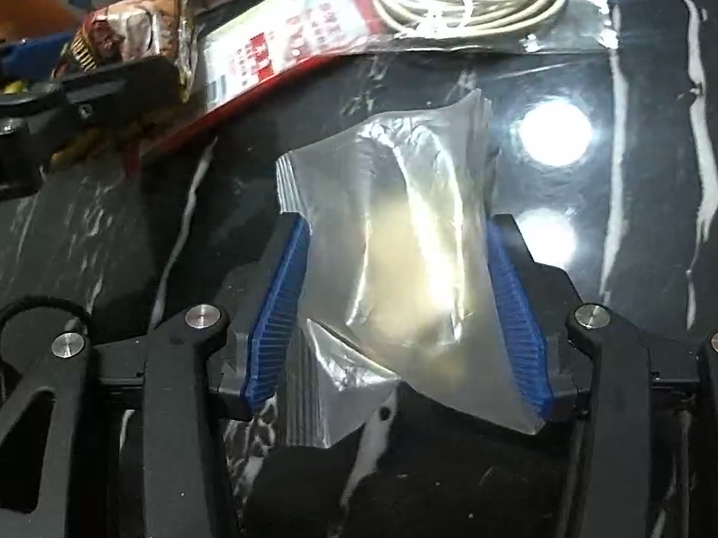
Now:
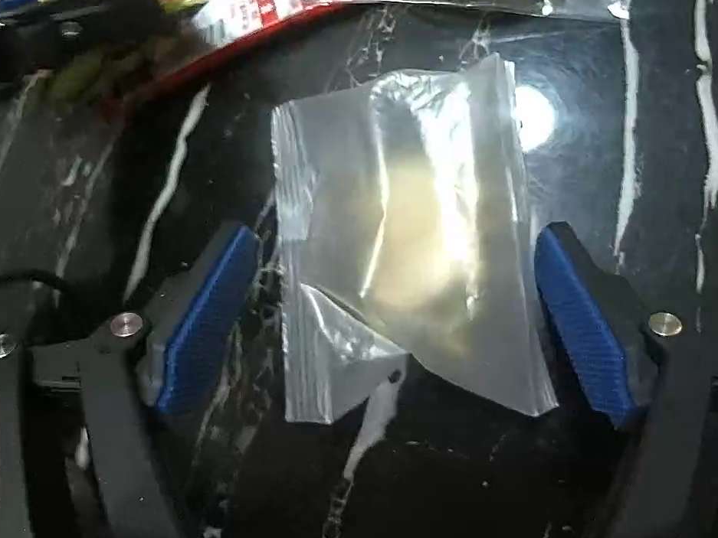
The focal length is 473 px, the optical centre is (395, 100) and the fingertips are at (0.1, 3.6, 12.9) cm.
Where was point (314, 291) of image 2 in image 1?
[312, 323]
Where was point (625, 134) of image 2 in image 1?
[613, 168]
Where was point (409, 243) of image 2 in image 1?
[395, 274]
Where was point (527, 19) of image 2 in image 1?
[512, 57]
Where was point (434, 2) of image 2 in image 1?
[418, 49]
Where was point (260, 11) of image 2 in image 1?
[257, 66]
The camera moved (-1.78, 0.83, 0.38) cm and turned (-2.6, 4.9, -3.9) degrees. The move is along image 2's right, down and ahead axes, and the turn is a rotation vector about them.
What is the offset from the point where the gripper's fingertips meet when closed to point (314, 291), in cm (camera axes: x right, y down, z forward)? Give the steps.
Match in image 1: (312, 323)
Lens distortion: too large to triangulate
Depth ≈ 12.7 cm
Right of the camera ≈ -2.3 cm
Down from the camera ≈ 5.5 cm
From the fingertips = (right, down, depth) - fingertips = (-2.3, 5.5, 12.7) - (0.1, 3.6, 12.9) = (-2.4, 1.9, -0.2) cm
Between the fingers? maybe
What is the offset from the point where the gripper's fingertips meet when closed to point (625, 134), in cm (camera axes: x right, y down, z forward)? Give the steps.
Match in image 1: (613, 168)
Lens distortion: significant, but it mostly cancels in the depth
Without the rotation = (613, 168) rotated by (2.6, -4.9, 3.9) degrees = (560, 157)
Shift in x = 560 - 625 = -65 px
Pixels from centre = 560 - 395 = 165 px
Depth = (focal length * move right - pixels from centre * move ahead) / shift = (473 * (-1.78) - 165 * 0.38) / (-65) = (-841.94 - 62.7) / (-65) = -904.64 / (-65) = 13.9 cm
Right of the camera ≈ 7.4 cm
Down from the camera ≈ 1.1 cm
From the fingertips = (right, down, depth) - fingertips = (7.4, 1.1, 13.9) - (0.1, 3.6, 12.9) = (7.3, -2.5, 1.0) cm
Between the fingers? no
